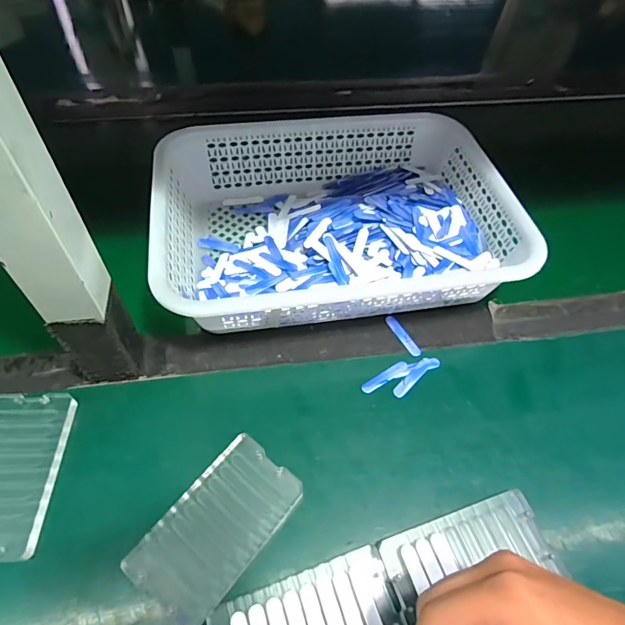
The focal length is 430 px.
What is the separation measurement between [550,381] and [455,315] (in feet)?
0.35

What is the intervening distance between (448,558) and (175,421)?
0.784ft

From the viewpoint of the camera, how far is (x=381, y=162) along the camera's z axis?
1.819 feet

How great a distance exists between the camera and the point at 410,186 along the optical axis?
0.52 metres

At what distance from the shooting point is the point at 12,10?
102.6cm

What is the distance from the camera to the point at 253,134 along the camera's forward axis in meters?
0.51

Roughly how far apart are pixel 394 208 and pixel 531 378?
0.735 feet

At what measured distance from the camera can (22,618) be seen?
0.953 feet

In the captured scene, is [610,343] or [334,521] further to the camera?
[610,343]

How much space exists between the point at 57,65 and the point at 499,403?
1.41 meters

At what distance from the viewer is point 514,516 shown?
0.33 meters

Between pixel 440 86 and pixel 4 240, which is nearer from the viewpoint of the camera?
pixel 4 240

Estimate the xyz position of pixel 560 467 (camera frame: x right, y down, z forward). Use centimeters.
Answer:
(20.8, 13.0, 36.3)

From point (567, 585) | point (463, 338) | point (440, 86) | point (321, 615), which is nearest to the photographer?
point (567, 585)

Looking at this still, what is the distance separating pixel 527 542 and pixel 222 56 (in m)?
2.21

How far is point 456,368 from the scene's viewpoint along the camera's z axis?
412 millimetres

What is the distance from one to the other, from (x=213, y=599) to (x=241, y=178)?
43.2 cm

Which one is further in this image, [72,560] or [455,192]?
[455,192]

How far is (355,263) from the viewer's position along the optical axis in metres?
0.45

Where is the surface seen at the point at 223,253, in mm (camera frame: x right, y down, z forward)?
(-99, -66, 482)

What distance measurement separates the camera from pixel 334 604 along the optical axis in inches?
11.47

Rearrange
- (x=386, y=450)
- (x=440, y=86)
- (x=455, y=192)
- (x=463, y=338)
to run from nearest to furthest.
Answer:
(x=386, y=450) < (x=463, y=338) < (x=455, y=192) < (x=440, y=86)

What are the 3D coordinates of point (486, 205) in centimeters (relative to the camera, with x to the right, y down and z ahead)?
(18.9, -11.7, 47.1)
